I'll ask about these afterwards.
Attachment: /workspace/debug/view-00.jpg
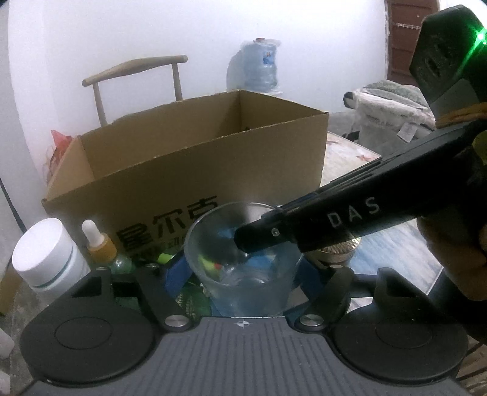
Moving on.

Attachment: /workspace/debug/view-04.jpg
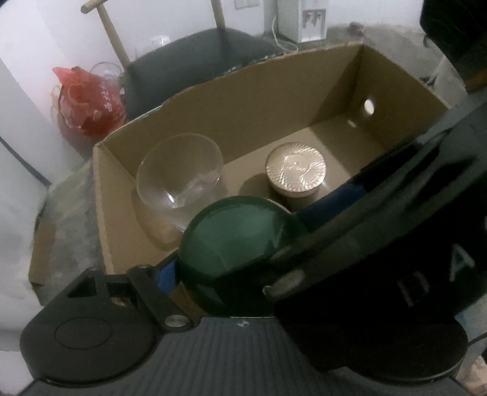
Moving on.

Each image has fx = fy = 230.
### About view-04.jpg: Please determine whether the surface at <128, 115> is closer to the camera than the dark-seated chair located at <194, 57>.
yes

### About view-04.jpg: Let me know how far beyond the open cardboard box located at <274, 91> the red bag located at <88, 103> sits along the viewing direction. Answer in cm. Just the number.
48.3

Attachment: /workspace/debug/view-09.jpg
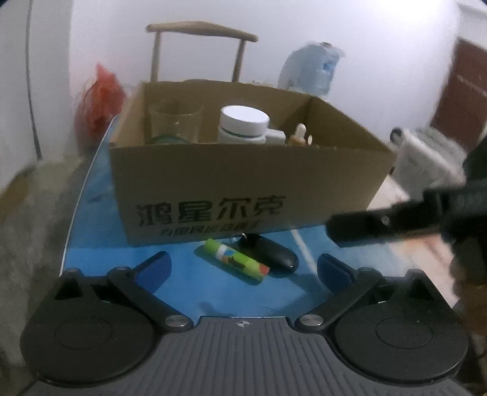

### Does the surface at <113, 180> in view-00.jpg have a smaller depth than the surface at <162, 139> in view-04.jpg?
yes

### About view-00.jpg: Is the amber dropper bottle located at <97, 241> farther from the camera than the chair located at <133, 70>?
no

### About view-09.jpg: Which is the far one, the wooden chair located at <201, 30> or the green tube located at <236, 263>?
wooden chair

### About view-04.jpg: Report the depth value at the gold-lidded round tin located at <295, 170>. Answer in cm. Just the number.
20.1

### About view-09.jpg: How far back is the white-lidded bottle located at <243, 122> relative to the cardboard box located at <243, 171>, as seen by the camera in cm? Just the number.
3.8

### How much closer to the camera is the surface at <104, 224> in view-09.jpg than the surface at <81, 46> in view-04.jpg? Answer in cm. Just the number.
59.3

